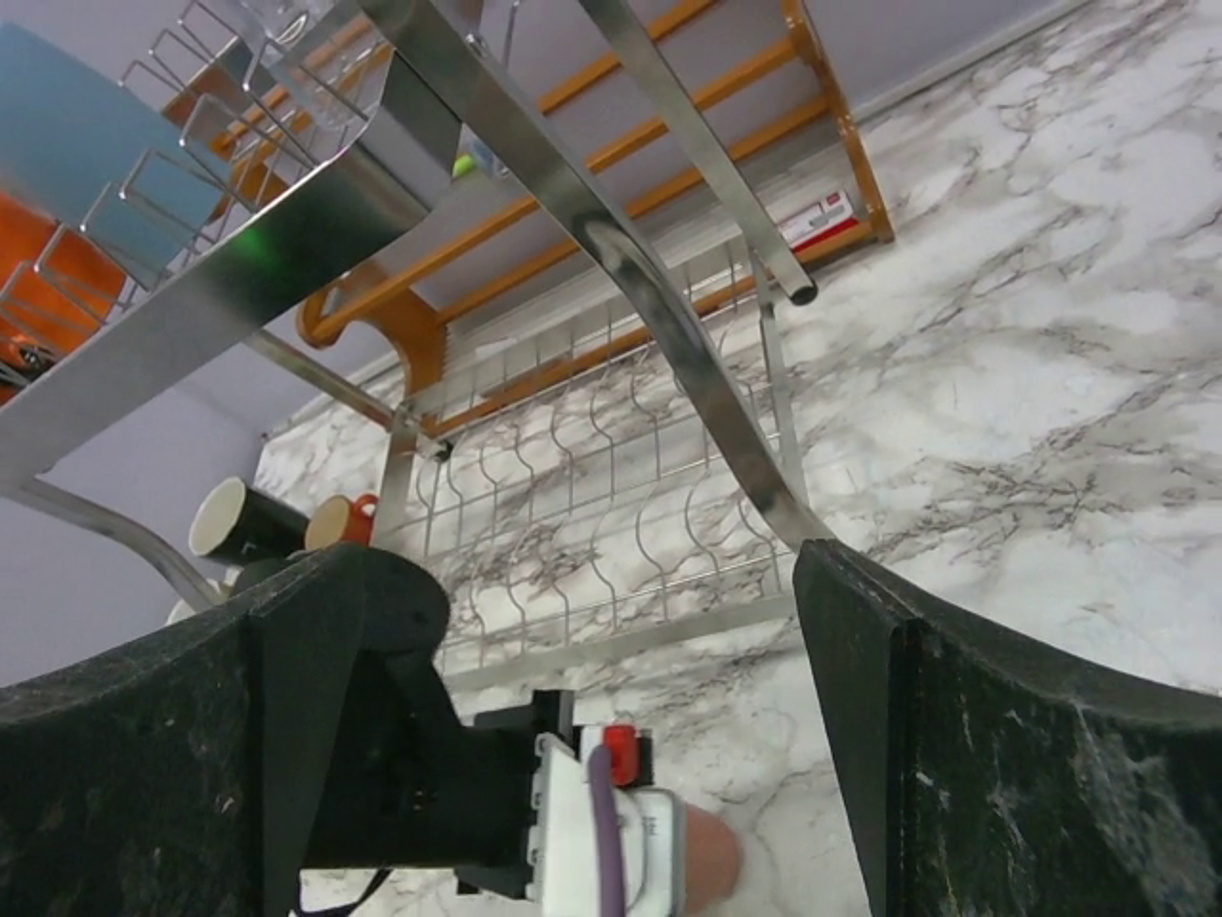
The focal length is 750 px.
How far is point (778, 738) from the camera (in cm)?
43.7
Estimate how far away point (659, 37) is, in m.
0.592
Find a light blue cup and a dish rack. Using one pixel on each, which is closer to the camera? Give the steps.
Light blue cup: at (79, 132), depth ≈ 33.7 cm
Dish rack: at (558, 488), depth ≈ 64.2 cm
Compare the depths: 33.7 < 64.2
Closer to the camera: light blue cup
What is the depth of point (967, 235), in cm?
52.7
